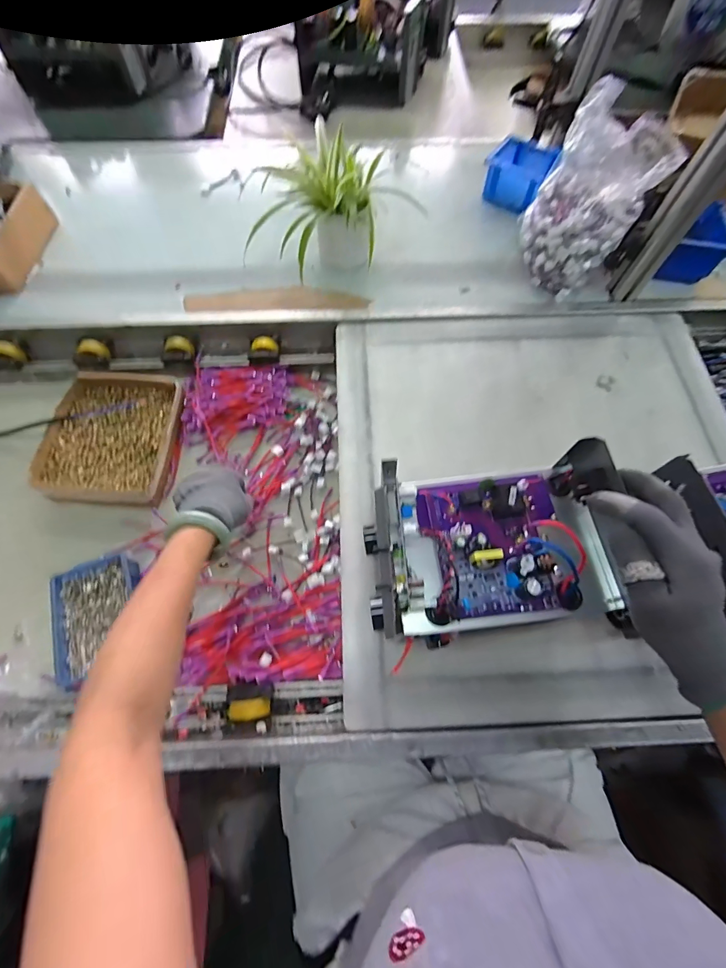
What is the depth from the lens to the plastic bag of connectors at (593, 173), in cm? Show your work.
Opposite edges: (655, 115), (529, 277)
Real span across the line of sight ~ 33.1 cm
Span in the image = sqrt((655 - 529)**2 + (277 - 115)**2) = 205 px
Focal length ~ 390 px
Depth = focal length * real span / span in the image = 390 * 33.1 / 205 = 63.0 cm
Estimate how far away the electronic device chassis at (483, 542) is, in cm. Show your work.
Opposite edges: (365, 549), (607, 551)
Real span across the line of sight ~ 22.6 cm
Span in the image = sqrt((607 - 365)**2 + (551 - 549)**2) = 242 px
Depth = focal length * real span / span in the image = 390 * 22.6 / 242 = 36.4 cm
